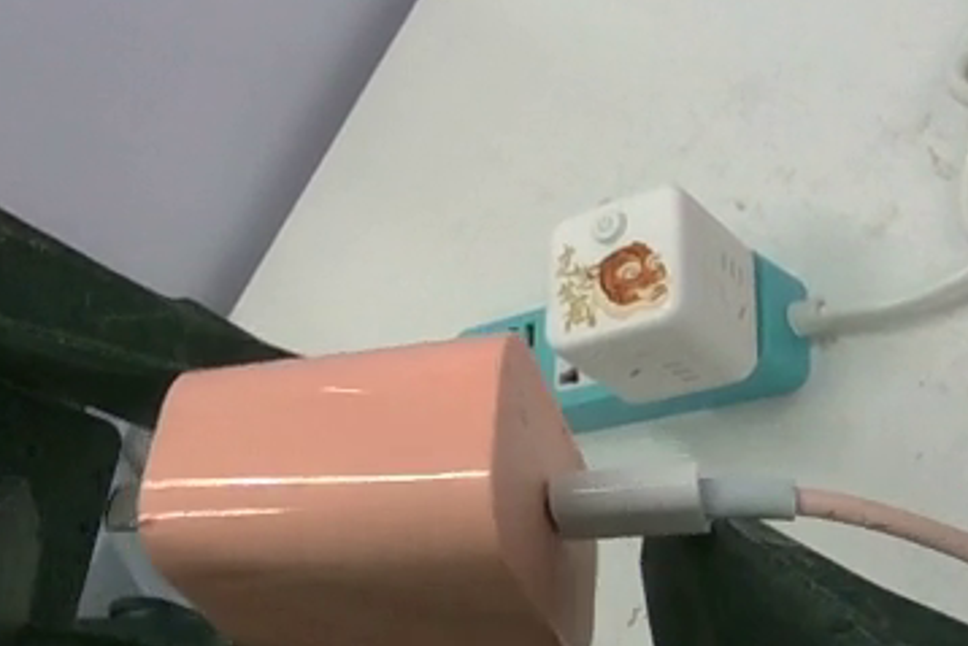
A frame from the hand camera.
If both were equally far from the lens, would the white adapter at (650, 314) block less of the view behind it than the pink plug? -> no
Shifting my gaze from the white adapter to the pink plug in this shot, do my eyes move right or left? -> left
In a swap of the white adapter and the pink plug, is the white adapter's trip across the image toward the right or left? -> left
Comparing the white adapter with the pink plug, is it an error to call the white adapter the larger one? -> no
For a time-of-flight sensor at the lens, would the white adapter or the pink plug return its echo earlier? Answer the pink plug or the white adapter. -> the pink plug
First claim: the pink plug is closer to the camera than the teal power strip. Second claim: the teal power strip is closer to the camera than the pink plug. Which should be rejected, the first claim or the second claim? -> the second claim
